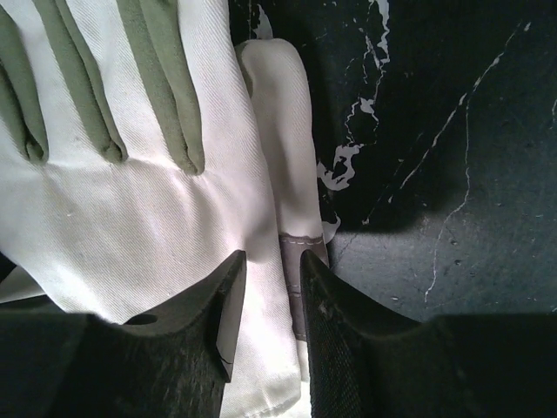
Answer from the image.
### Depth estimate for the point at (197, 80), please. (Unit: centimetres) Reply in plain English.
The depth is 11.1 centimeters.

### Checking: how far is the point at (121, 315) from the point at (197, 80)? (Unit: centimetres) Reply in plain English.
About 10.5 centimeters apart.

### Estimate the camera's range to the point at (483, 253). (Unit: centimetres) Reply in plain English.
Roughly 13.6 centimeters.

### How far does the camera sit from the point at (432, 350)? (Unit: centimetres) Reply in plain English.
Roughly 3.2 centimeters from the viewpoint.

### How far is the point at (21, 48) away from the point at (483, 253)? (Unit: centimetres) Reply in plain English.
They're about 19.3 centimeters apart.

